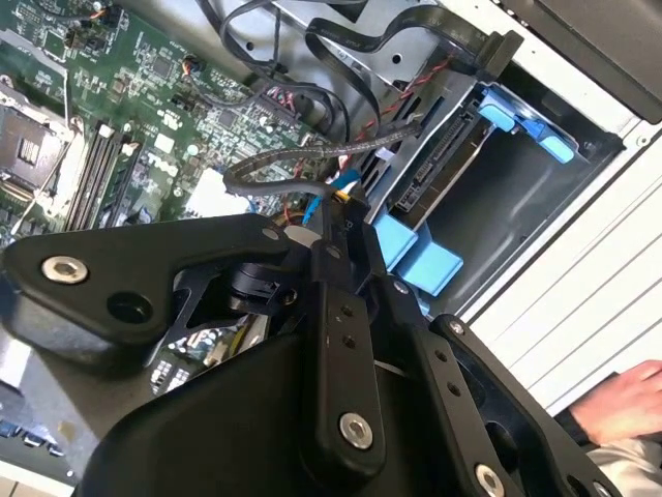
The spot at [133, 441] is 11.6 in above the table.
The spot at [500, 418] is 10.3 in above the table.
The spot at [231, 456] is 11.5 in above the table.
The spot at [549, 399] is 0.0 in above the table.
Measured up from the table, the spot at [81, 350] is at 11.1 in.
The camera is 13.0 in above the table.
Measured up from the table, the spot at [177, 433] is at 11.5 in.
